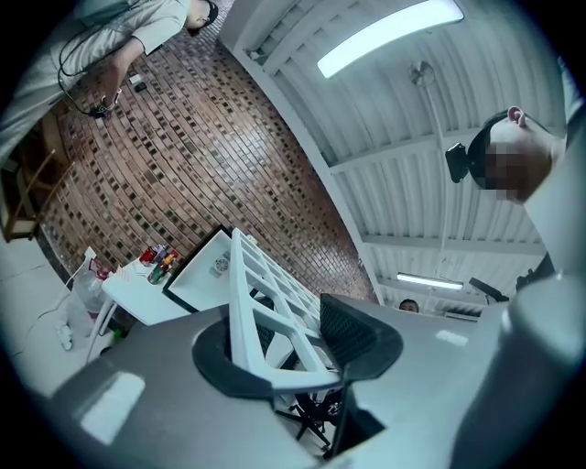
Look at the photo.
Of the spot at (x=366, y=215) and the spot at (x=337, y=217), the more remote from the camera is the spot at (x=366, y=215).
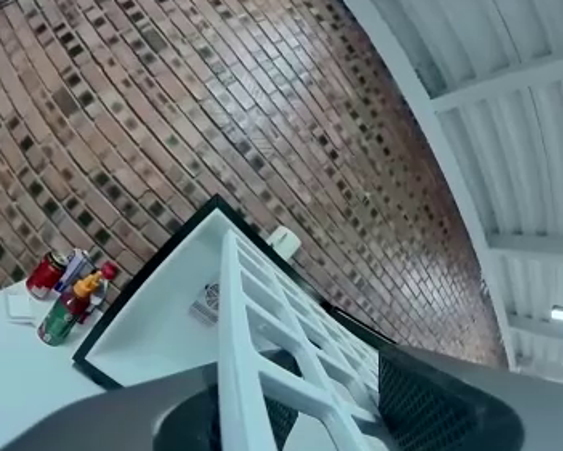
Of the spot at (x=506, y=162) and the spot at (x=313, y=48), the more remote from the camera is the spot at (x=506, y=162).
